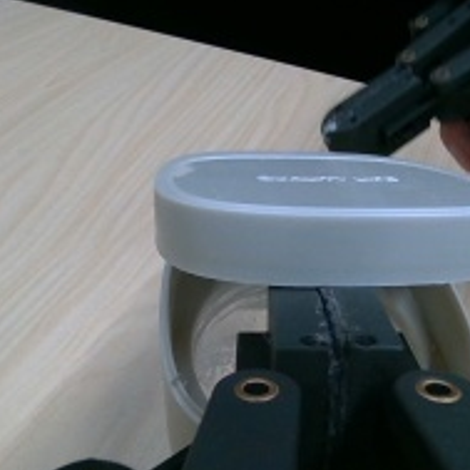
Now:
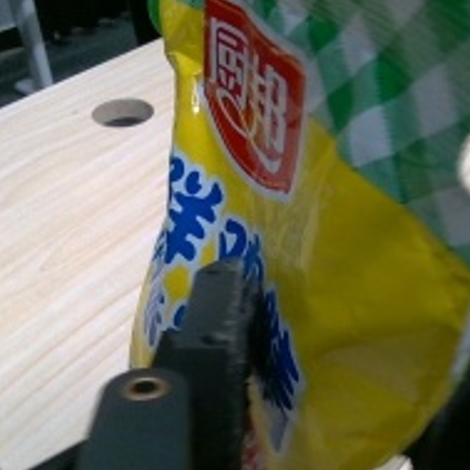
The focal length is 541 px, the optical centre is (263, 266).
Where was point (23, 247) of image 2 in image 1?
out of view
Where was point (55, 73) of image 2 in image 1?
out of view
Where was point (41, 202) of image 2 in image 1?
out of view
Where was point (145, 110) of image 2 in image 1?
out of view
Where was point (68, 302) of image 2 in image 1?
out of view
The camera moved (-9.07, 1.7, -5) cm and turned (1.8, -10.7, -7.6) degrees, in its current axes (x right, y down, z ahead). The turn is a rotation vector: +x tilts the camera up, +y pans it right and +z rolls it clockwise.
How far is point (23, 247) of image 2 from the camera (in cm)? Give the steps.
In image 1: out of view, so can't triangulate
Depth ≈ 32.1 cm
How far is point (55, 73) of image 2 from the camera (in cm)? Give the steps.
In image 1: out of view, so can't triangulate
Depth ≈ 203.7 cm
